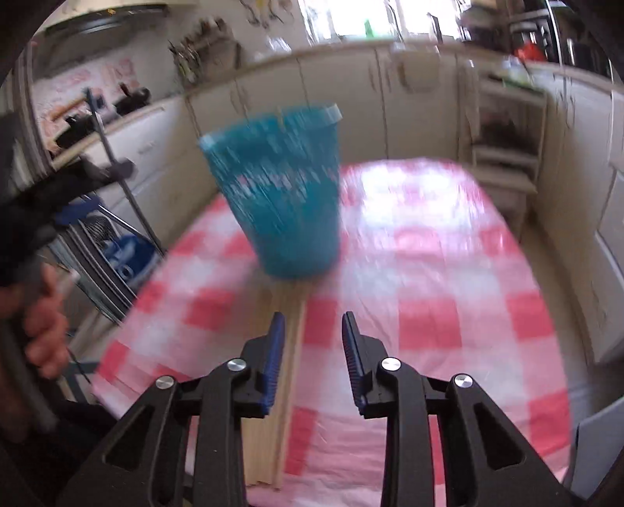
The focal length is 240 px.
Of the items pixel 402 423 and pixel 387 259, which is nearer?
pixel 402 423

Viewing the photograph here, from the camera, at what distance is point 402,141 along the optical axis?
3.418 feet

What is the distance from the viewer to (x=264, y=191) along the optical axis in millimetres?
183

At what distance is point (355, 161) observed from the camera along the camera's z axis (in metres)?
1.20

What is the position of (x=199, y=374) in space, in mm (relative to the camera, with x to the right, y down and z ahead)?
(-108, 114, 189)

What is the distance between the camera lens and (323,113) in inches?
6.45

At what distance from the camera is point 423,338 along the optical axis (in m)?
0.18

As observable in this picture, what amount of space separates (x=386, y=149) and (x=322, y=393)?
118.9 cm

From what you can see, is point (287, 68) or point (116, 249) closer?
point (116, 249)

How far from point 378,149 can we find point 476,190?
898 millimetres

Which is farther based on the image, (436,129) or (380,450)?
(436,129)

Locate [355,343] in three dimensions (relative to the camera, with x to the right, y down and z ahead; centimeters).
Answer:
(1.8, 3.6, 9.1)

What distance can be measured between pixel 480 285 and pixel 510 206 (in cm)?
84.6

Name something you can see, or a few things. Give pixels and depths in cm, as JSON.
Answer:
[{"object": "checked cloth", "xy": [429, 281], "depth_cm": 22.5}, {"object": "teal basket", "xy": [281, 195], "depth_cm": 18.6}]

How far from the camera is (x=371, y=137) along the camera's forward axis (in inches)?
42.46

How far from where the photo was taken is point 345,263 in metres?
0.27

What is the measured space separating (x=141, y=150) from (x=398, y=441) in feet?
4.54

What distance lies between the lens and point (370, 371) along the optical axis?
0.07m
